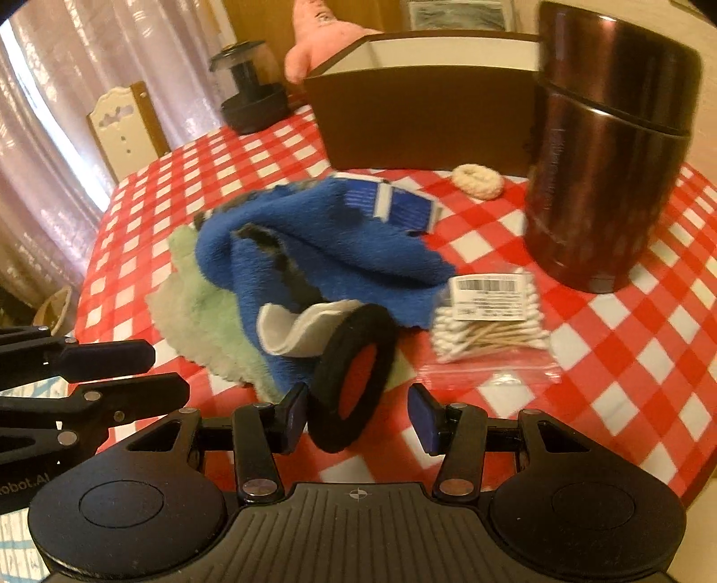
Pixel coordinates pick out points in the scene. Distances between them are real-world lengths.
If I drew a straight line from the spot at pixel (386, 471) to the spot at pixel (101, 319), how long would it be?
roughly 345 millimeters

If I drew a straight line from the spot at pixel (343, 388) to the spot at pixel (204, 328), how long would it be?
roughly 158 millimeters

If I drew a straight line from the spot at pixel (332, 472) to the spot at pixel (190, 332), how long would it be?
roughly 166 millimeters

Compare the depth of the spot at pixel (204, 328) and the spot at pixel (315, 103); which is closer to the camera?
the spot at pixel (204, 328)

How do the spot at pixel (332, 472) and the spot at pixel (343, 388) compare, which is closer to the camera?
the spot at pixel (343, 388)

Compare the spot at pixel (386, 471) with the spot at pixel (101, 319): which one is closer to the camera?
the spot at pixel (386, 471)

